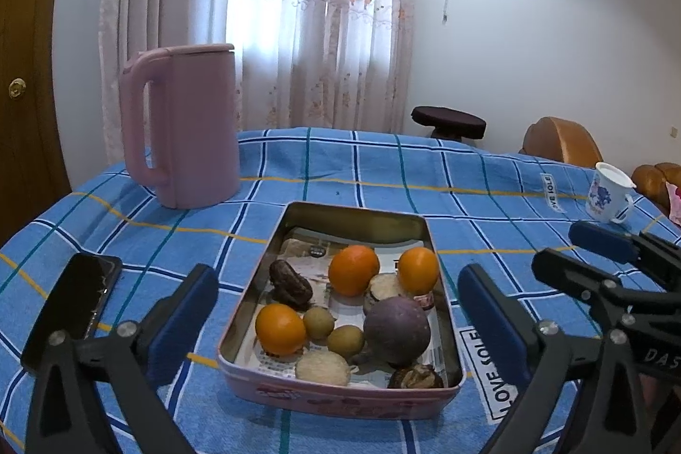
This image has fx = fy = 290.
### Which way, right or left in the image, would the pink jug @ (193, 136) be shoved if the purple round fruit @ (396, 327) were pushed straight into it?
left

### Loading items starting from the right side of the image, is the purple round fruit @ (396, 327) loaded before or after the pink jug @ (193, 136)?
before

### If the pink jug @ (193, 136) and the orange @ (354, 265) were each laid flat in a case, which would need the shorter case, the orange @ (354, 265) or the pink jug @ (193, 136)?
the orange

